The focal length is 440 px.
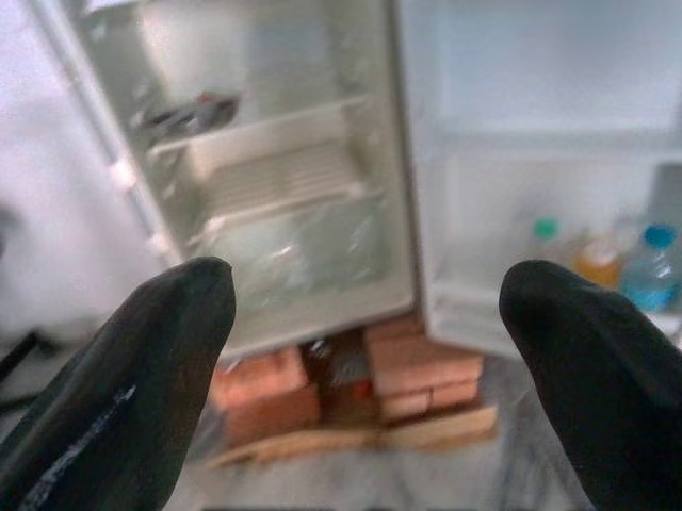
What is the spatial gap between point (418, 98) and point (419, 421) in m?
0.637

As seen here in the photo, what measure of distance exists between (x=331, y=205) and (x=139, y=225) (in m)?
0.329

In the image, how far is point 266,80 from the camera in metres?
0.900

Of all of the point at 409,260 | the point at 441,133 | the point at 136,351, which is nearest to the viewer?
the point at 136,351

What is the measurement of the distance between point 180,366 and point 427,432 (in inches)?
35.15

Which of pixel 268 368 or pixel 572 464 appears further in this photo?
pixel 268 368

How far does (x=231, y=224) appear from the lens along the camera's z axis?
0.796 meters

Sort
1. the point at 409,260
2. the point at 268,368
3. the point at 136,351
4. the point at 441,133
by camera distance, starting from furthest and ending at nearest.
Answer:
the point at 268,368 → the point at 409,260 → the point at 441,133 → the point at 136,351

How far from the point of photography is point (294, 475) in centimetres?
89.0

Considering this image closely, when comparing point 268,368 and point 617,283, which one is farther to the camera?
point 268,368

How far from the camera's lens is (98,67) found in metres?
0.578

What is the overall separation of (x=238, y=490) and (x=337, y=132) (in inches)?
31.05

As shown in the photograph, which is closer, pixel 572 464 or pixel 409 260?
pixel 572 464

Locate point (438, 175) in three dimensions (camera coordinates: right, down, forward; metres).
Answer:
(0.124, -0.106, 0.575)

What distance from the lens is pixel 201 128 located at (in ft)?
2.263

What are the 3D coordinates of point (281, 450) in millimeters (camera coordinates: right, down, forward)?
(-130, 407, 909)

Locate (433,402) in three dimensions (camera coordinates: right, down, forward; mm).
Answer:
(178, 295, 874)

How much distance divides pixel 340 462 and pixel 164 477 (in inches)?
36.00

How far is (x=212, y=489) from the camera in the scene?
894 mm

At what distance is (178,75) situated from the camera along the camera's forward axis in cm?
86.2

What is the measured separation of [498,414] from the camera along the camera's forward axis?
3.026 ft

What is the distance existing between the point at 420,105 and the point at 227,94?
532 millimetres

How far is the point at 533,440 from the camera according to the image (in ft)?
2.853
